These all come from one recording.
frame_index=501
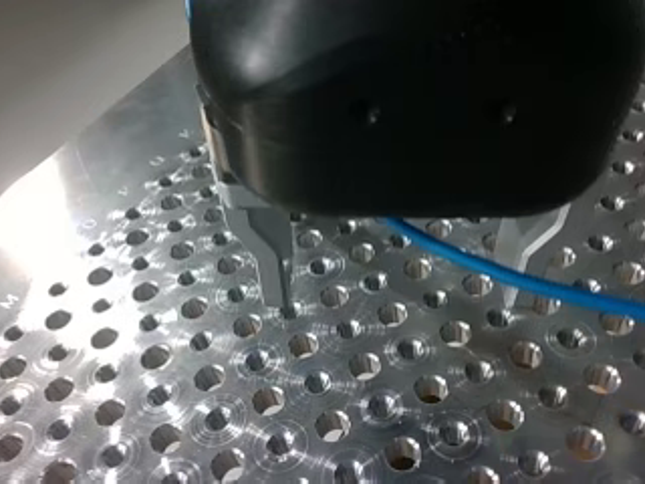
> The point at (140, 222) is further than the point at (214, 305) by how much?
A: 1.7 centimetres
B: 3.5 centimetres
B
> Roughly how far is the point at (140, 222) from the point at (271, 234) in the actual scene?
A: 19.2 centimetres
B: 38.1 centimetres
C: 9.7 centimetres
C
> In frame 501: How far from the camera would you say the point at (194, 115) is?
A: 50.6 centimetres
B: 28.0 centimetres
B
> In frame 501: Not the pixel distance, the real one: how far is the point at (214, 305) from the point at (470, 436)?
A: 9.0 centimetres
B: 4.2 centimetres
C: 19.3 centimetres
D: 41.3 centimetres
A
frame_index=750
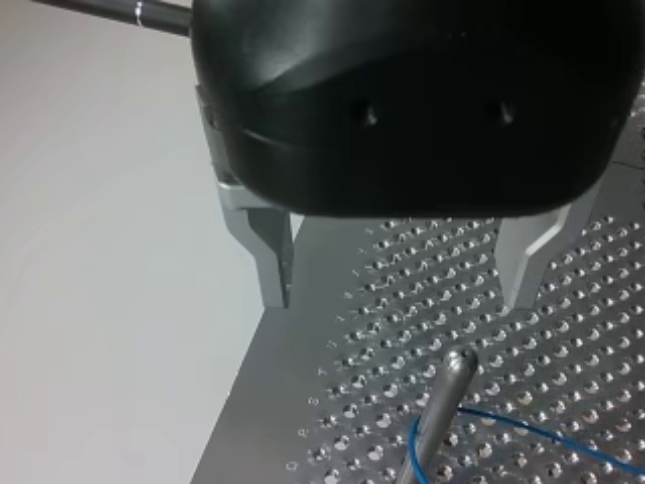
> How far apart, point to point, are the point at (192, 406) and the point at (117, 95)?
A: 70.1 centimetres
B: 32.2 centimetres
B
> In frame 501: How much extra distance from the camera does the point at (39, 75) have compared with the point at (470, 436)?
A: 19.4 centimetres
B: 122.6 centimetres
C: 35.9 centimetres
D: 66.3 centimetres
A
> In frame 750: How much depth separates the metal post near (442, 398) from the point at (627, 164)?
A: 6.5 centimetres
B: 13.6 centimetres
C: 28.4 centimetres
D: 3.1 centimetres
C
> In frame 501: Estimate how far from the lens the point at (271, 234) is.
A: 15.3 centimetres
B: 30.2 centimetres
A
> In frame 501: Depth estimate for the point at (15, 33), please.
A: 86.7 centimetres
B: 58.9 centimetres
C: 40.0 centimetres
C
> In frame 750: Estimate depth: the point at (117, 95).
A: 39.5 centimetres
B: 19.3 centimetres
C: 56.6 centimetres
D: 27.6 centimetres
C
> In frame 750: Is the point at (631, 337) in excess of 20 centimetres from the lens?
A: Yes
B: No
A
